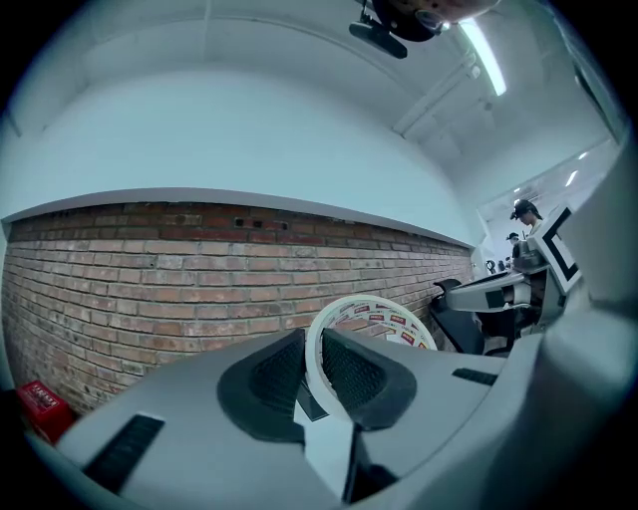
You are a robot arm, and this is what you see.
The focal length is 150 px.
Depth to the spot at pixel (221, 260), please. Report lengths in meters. 0.526 m.
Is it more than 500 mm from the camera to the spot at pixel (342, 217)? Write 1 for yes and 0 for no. 1
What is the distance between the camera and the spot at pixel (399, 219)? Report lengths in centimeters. 85.6 cm.
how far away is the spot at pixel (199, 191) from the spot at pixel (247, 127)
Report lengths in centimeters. 43.2 cm.
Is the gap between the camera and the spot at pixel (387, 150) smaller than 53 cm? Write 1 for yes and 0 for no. 0
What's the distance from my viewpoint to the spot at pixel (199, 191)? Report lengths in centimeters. 43.6 cm.
